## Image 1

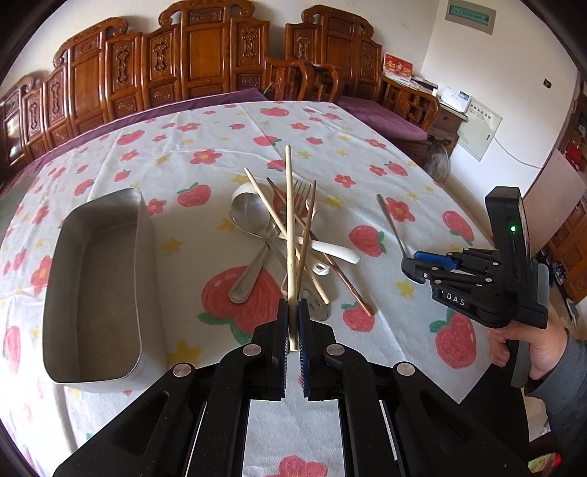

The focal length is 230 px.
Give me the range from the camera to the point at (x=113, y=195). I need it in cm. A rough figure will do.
20 cm
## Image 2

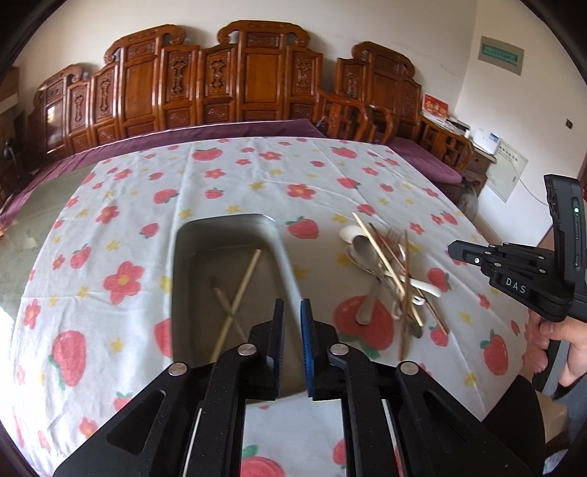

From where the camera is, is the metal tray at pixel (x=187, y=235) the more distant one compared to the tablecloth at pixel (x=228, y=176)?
no
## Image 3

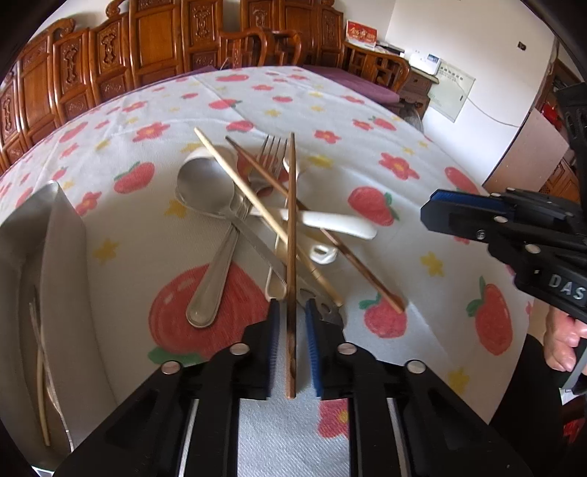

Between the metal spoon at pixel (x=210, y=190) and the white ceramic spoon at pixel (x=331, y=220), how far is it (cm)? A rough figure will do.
9 cm
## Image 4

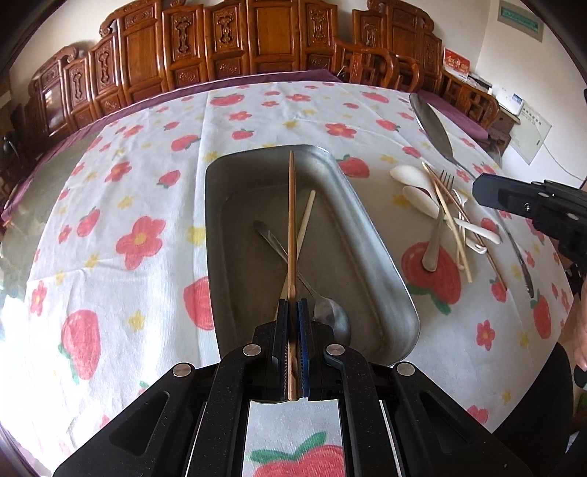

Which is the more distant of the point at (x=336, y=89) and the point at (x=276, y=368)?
the point at (x=336, y=89)
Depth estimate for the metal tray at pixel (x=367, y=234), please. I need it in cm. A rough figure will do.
17 cm
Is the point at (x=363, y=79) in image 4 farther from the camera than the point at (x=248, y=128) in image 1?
yes
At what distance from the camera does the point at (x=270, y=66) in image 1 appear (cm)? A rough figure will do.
90 cm
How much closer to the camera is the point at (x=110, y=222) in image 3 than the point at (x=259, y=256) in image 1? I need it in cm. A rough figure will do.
9 cm
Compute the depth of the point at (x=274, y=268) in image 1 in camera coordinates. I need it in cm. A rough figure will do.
23 cm
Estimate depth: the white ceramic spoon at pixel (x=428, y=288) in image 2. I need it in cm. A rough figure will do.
27 cm
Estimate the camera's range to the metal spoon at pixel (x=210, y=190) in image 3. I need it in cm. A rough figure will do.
16 cm
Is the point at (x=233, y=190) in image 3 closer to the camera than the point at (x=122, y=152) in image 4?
yes
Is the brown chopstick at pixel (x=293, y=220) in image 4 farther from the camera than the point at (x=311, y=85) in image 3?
no
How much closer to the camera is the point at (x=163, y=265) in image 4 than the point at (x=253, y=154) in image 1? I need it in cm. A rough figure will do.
17 cm
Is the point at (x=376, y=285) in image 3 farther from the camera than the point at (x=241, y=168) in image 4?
no
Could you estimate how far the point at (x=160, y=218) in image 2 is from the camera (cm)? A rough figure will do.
33 cm
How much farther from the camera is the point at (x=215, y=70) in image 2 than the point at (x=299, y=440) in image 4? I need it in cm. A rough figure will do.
76 cm
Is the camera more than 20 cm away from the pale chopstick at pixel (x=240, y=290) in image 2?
yes
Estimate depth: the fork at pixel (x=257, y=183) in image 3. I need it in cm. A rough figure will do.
18 cm
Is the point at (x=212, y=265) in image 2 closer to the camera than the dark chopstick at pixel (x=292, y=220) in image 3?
no
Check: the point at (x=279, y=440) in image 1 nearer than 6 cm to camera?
no
